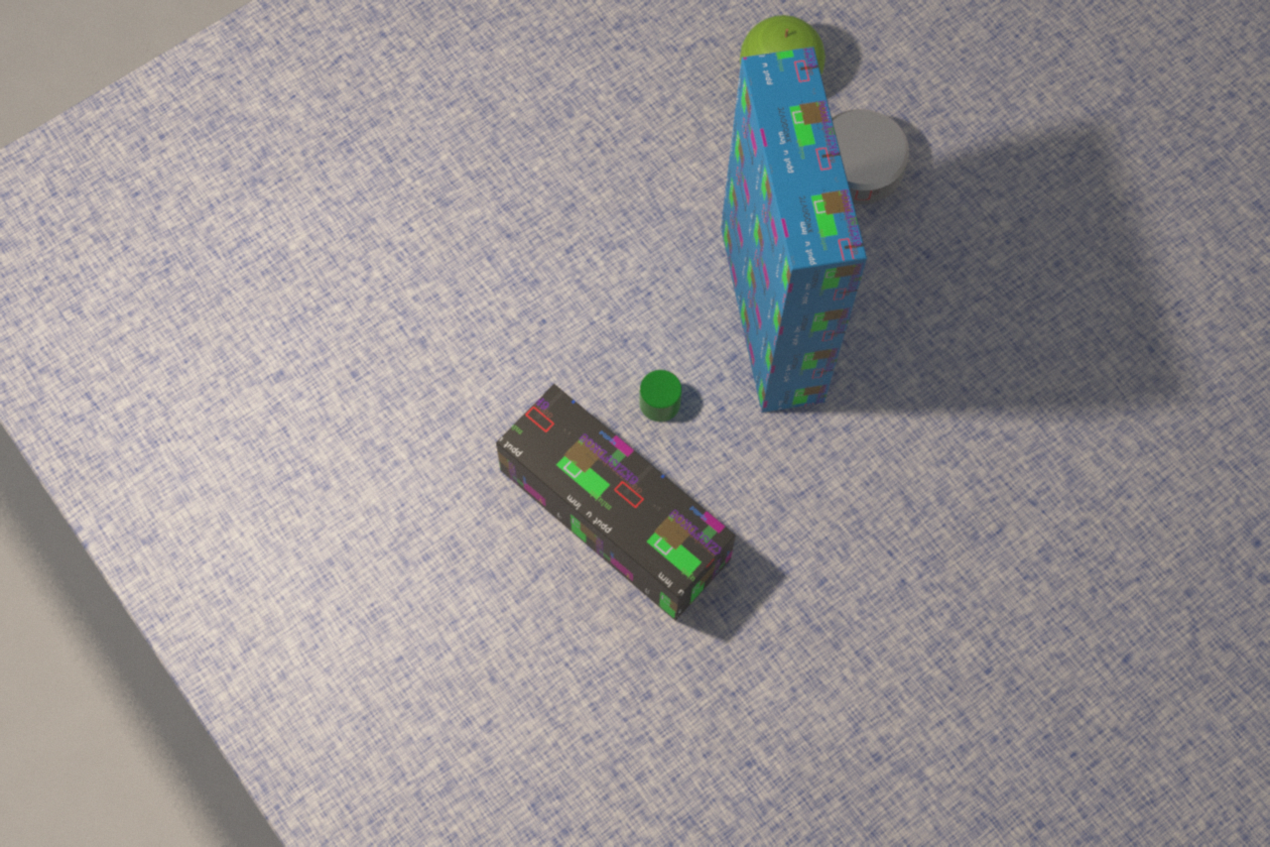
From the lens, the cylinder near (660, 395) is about 155 centimeters away.
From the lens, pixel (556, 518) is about 154 centimeters away.
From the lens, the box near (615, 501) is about 148 centimeters away.
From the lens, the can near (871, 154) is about 164 centimeters away.
